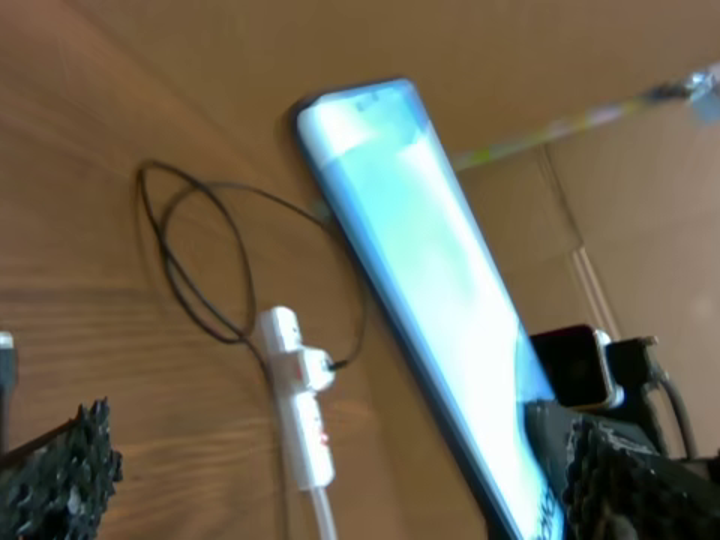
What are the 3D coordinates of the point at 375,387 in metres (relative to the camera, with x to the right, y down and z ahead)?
(0.029, 0.225, 0.933)

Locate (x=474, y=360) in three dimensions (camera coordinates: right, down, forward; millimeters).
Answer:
(35, 28, 150)

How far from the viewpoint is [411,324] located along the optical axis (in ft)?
0.430

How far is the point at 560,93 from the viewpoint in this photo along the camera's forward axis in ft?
2.611

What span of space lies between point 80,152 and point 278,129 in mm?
344

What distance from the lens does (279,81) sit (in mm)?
584

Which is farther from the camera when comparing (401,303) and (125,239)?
(125,239)

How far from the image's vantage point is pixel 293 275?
71.2cm

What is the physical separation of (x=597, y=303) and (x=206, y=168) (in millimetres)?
699

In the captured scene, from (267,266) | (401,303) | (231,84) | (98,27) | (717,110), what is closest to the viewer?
(401,303)

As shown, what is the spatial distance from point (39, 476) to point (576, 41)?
2.543 feet

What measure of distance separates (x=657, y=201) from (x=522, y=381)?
854mm

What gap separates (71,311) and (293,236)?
47.0 centimetres

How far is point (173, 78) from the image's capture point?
52.7 centimetres

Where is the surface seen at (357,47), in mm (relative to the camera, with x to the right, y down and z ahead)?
(-3, -260, 569)

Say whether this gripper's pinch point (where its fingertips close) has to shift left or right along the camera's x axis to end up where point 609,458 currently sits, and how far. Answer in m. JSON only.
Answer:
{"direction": "right", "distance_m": 0.046}

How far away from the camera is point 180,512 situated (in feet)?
1.137

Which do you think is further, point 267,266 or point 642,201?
point 642,201

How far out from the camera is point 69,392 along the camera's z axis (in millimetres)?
288

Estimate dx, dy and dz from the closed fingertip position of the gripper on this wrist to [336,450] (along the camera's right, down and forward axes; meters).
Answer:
(-0.028, 0.211, 0.565)

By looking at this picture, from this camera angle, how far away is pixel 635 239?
87.1 cm

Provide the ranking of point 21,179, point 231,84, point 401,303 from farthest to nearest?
point 231,84 → point 21,179 → point 401,303

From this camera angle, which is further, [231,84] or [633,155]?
[633,155]

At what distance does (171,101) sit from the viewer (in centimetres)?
52.9

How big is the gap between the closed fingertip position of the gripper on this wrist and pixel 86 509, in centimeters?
4.9

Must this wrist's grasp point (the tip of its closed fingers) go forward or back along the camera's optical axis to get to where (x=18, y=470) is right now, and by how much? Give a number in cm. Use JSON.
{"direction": "back", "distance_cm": 2.5}

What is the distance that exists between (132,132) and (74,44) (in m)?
0.082
